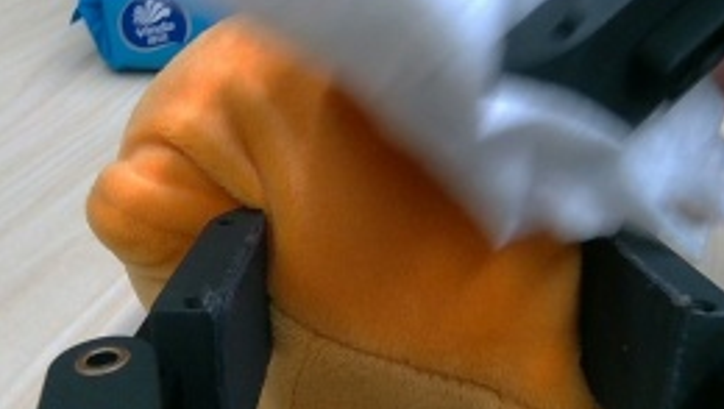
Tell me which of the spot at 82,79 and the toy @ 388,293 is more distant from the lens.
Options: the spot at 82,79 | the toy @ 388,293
the spot at 82,79
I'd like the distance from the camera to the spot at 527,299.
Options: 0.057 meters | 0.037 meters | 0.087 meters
0.087 meters
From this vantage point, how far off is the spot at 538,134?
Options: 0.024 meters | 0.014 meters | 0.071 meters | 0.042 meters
0.071 meters
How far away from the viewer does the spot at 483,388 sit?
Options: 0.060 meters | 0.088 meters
0.088 meters
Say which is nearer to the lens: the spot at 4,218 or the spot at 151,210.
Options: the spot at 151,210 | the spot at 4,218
the spot at 151,210
